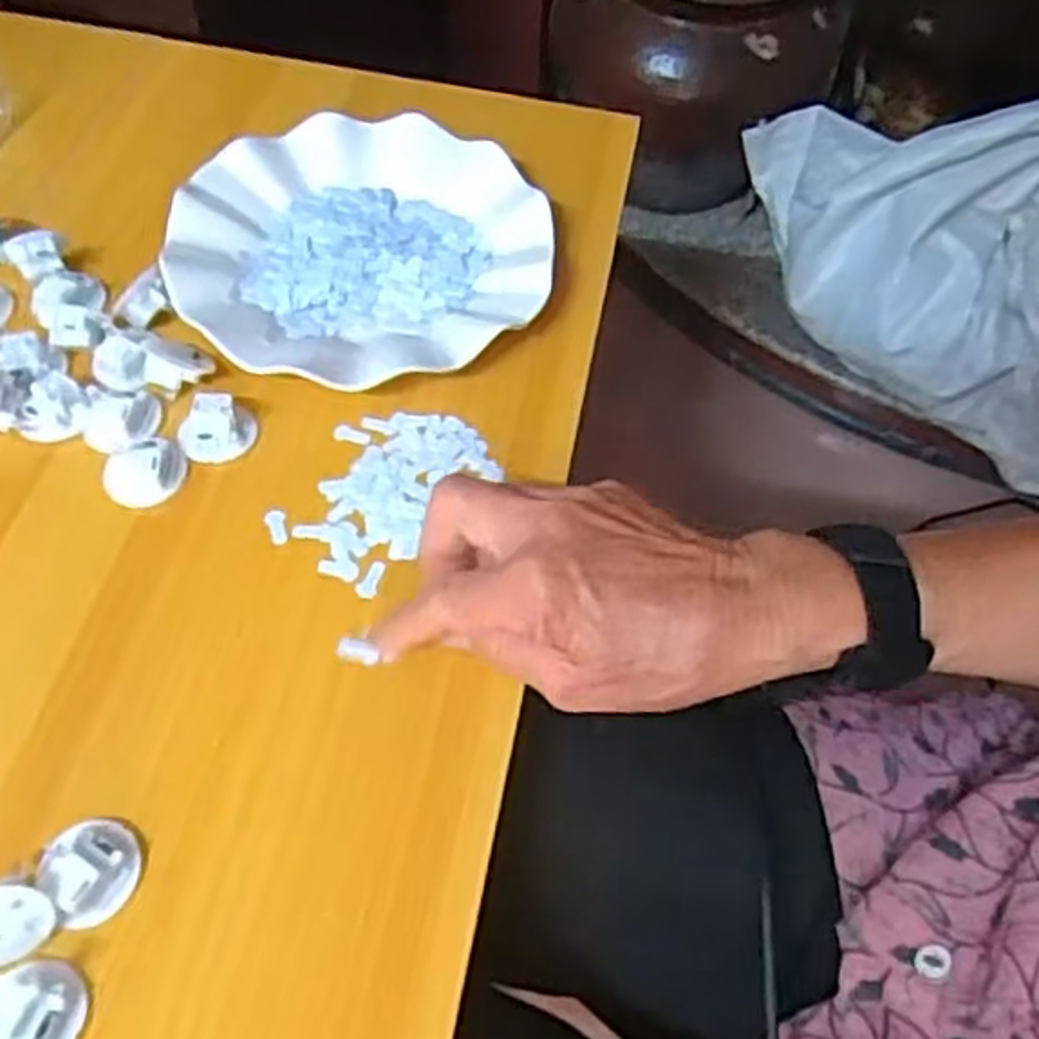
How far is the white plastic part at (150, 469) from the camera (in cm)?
45.3
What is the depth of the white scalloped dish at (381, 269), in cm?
53.7
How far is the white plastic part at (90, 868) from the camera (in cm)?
35.1
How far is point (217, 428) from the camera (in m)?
0.46
